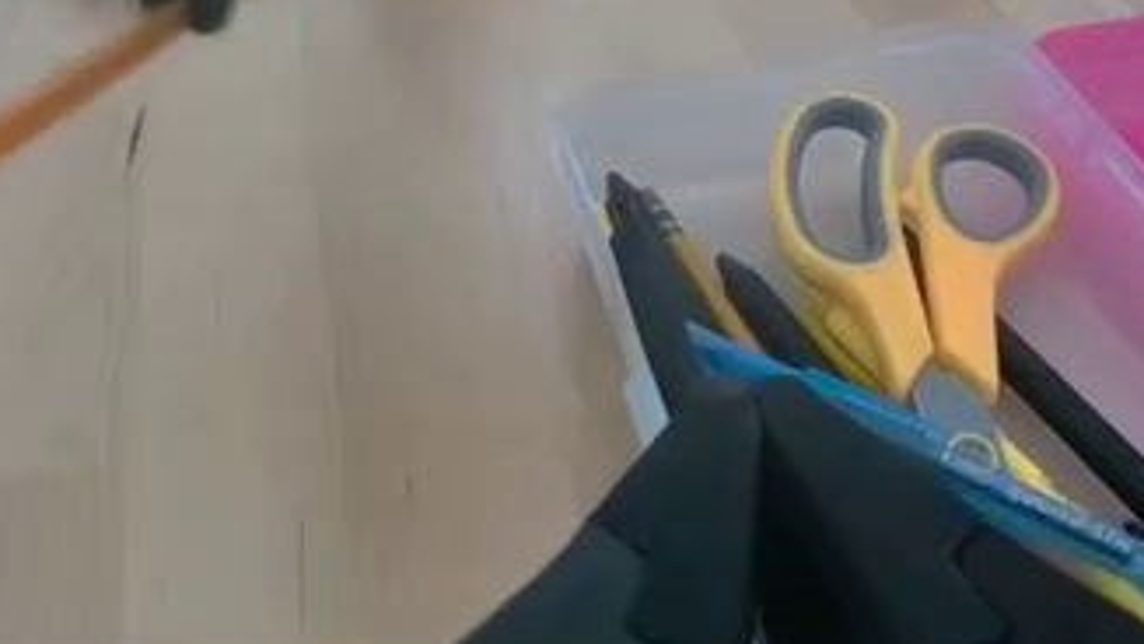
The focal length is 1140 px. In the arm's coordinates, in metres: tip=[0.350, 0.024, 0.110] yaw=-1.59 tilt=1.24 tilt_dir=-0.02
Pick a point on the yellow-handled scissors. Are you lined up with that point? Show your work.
Yellow-handled scissors: at (921, 309)
Where the gripper would land if it went straight down: below the picture
Gap right in the picture ≈ 0.049 m
Gap up in the picture ≈ 0.121 m
Picture right, in the arm's axes = (cos(yaw), sin(yaw)) = (cos(-1.59), sin(-1.59)) = (-0.019, -1.000)
Picture up, in the arm's axes = (-sin(yaw), cos(yaw)) = (1.000, -0.019)
Move = gap right · picture right + gap up · picture up = 0.049 · (-0.019, -1.000) + 0.121 · (1.000, -0.019) = (0.120, -0.051) m
Target = tip + move = (0.350, 0.024) + (0.120, -0.051) = (0.470, -0.027) m
Distance to move = √(0.120² + (-0.051)²) = 0.130 m
Lined up (within 0.02 m)? 0.130 ≥ 0.02, so no
